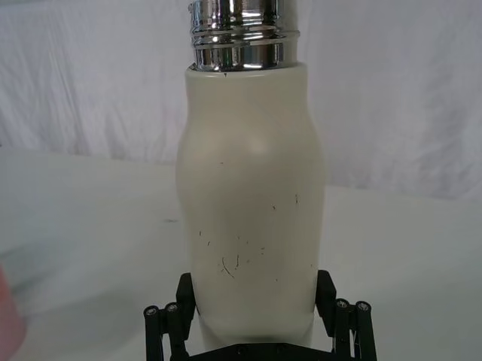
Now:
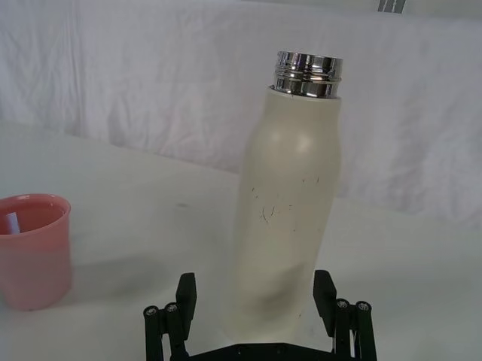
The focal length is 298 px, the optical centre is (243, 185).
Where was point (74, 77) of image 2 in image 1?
[65, 94]
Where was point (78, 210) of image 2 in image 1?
[56, 239]
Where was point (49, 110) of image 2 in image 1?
[50, 131]
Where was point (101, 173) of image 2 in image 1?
[91, 192]
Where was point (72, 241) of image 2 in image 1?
[39, 279]
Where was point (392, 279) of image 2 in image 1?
[428, 297]
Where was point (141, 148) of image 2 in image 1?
[141, 158]
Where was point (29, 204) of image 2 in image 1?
out of view
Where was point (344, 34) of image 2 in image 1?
out of view
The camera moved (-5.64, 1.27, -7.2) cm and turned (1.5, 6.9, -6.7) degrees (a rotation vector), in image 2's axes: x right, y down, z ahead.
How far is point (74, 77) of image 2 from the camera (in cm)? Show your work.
In image 1: (65, 94)
Lens distortion: small
Without the rotation = (65, 94) rotated by (-1.5, -6.9, 6.7) degrees = (27, 72)
Shift in x = 27 - 74 = -47 px
Pixels from centre = 27 - 243 = -216 px
Depth = (focal length · move right - pixels from centre · move ahead) / shift = (298 · (-5.64) - (-216) · (-7.2)) / (-47) = (-1680.72 - 1555.2) / (-47) = -3235.92 / (-47) = 68.8 cm
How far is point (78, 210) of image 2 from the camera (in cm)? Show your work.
In image 1: (56, 239)
Lens distortion: small
Without the rotation = (56, 239) rotated by (-1.5, -6.9, 6.7) degrees = (-6, 226)
Shift in x = -6 - 78 = -84 px
Pixels from centre = -6 - 243 = -249 px
Depth = (focal length · move right - pixels from centre · move ahead) / shift = (298 · (-5.64) - (-249) · (-7.2)) / (-84) = (-1680.72 - 1792.8) / (-84) = -3473.52 / (-84) = 41.4 cm
